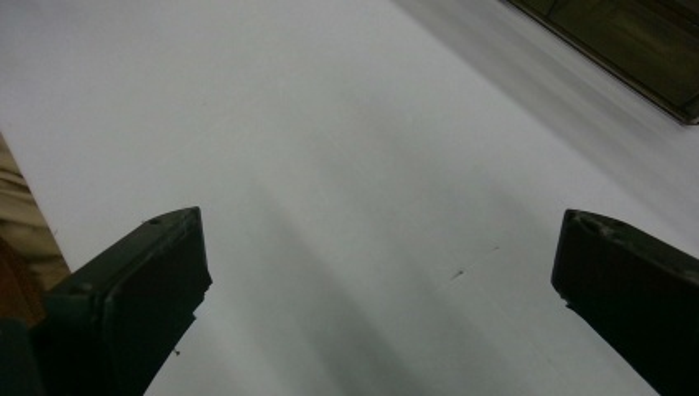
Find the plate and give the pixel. Not in the image.
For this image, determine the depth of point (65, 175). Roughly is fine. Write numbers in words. Sixteen centimetres.
